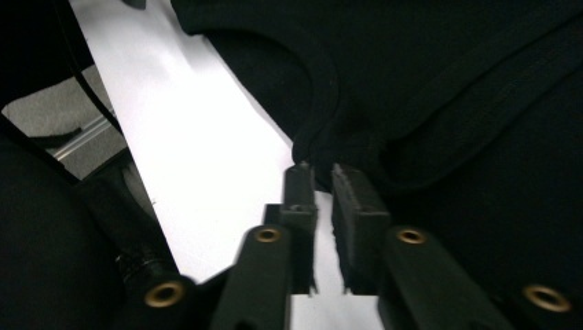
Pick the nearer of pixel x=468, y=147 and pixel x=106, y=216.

pixel x=468, y=147

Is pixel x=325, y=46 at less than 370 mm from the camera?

yes

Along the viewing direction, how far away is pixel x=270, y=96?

191 mm

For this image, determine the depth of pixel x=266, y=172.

170 mm

